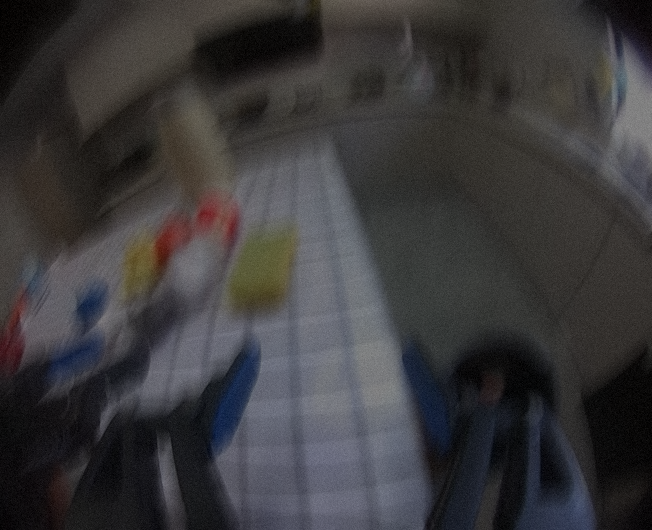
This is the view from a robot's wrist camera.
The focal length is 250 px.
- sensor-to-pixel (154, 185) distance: 1.5 metres
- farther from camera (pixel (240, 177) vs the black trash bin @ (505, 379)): Pixel (240, 177)
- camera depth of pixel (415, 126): 1.4 metres
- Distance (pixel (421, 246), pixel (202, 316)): 1.4 metres
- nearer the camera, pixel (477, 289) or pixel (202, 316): Pixel (202, 316)
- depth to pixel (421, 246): 1.5 metres
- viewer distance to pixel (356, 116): 1.3 metres
